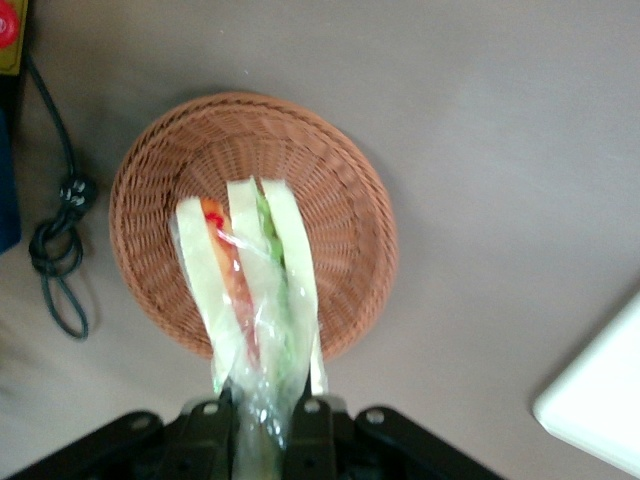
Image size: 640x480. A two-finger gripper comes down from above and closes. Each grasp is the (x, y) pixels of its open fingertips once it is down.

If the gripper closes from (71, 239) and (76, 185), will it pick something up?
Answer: No

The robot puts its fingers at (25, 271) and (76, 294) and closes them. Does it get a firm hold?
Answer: No

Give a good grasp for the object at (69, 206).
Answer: [[44, 212], [85, 234]]

